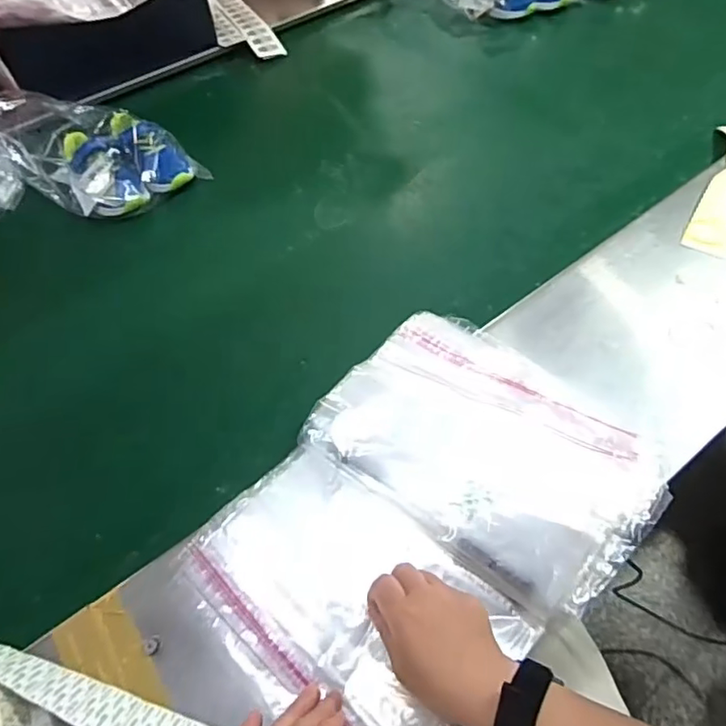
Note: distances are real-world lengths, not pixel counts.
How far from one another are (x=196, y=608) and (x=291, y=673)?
0.317ft

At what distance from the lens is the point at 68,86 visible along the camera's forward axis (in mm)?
958

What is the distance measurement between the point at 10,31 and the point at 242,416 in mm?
727

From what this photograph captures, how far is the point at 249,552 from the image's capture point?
501 millimetres

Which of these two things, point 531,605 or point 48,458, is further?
point 48,458

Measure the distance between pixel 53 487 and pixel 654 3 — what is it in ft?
4.48

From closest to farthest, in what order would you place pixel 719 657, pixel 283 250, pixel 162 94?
pixel 283 250
pixel 162 94
pixel 719 657

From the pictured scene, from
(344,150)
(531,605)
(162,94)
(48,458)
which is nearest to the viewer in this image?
(531,605)

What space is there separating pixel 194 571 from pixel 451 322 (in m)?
0.36

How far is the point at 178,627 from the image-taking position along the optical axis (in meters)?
0.48

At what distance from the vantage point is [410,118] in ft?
3.09

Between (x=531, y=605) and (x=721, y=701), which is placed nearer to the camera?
(x=531, y=605)

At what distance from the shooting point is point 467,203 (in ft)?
2.67

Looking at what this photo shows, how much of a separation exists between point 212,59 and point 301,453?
86.2 centimetres

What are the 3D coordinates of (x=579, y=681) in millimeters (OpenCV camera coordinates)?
(227, 333, 601)

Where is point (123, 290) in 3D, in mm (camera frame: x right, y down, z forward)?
(-308, -93, 728)

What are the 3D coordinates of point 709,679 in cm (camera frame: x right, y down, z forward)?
(64.3, 58.6, 106.1)

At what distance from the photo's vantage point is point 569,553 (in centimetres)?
44.9

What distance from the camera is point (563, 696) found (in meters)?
0.37

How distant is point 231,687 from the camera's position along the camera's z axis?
1.477 feet

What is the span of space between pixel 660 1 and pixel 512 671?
51.65 inches

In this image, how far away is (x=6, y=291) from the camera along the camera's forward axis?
74.5 centimetres
